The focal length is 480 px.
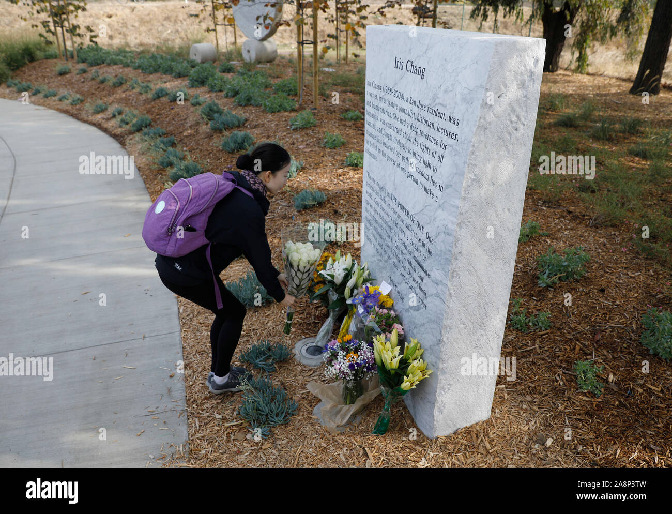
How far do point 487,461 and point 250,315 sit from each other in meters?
2.39

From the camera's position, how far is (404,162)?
319 centimetres

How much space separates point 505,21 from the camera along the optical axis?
107 feet

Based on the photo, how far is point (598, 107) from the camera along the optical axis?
389 inches

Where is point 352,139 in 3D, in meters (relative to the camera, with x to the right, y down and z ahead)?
(0.27, -1.92, 7.89)

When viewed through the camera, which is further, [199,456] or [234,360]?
[234,360]

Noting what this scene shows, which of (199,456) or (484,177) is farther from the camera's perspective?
(199,456)

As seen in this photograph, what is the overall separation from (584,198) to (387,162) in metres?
3.45

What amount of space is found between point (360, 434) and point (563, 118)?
765 cm

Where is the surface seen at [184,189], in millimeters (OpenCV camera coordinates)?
(-879, -394, 2797)

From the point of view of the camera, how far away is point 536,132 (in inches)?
325

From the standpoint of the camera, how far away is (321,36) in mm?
29406

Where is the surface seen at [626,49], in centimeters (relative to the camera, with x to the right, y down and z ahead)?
(1080, -771, 1792)

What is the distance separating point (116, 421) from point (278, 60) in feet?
46.4

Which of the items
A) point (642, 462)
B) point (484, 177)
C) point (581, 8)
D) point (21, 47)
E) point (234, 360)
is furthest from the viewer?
point (21, 47)

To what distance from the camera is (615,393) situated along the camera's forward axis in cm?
337

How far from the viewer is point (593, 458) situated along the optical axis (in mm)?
2943

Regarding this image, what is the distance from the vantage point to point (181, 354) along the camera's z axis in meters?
3.99

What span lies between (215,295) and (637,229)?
4459 mm

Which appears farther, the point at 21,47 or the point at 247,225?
the point at 21,47

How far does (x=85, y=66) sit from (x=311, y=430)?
16700 millimetres

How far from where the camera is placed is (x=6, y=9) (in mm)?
31047

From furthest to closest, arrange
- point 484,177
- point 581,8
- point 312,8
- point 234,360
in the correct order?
point 581,8
point 312,8
point 234,360
point 484,177
